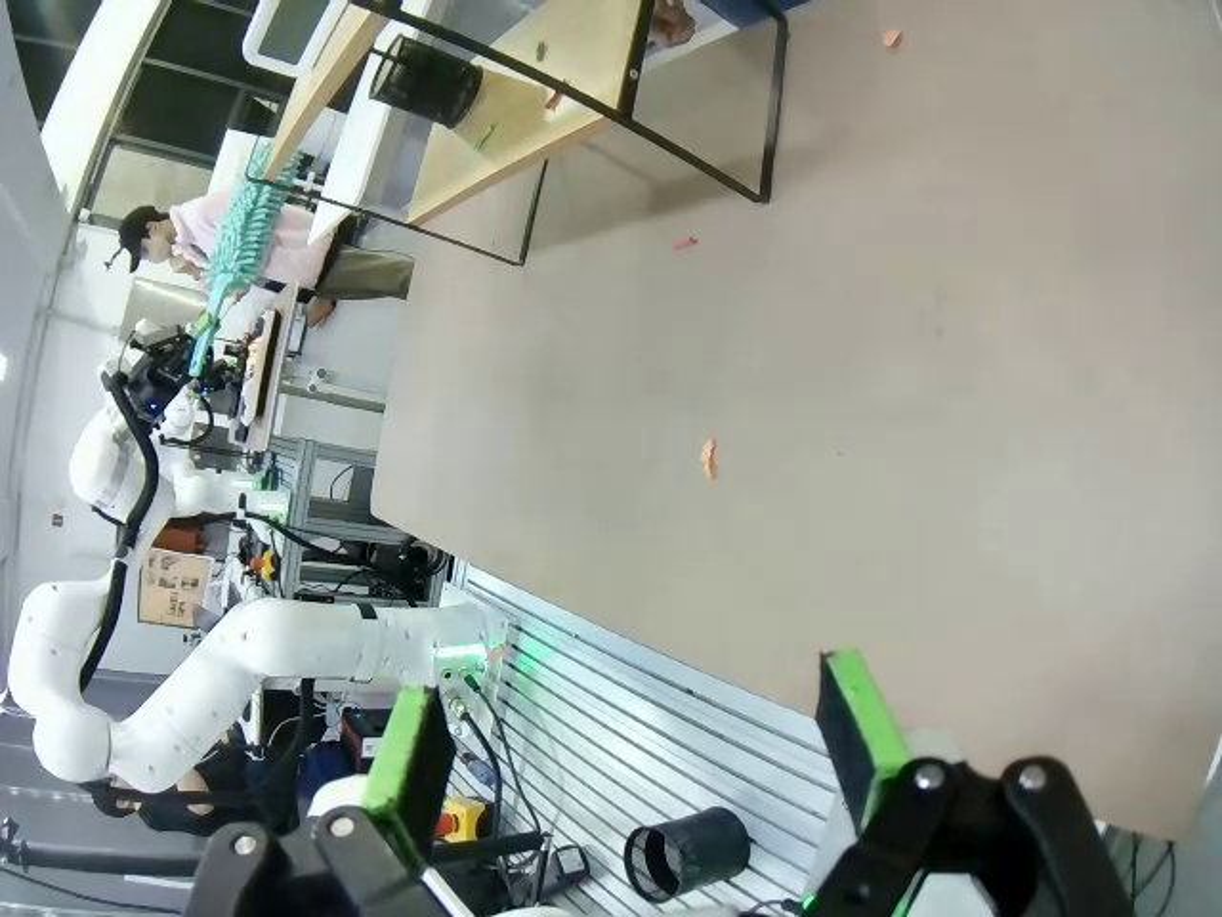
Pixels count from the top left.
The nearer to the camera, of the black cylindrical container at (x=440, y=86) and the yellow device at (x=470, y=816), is the black cylindrical container.
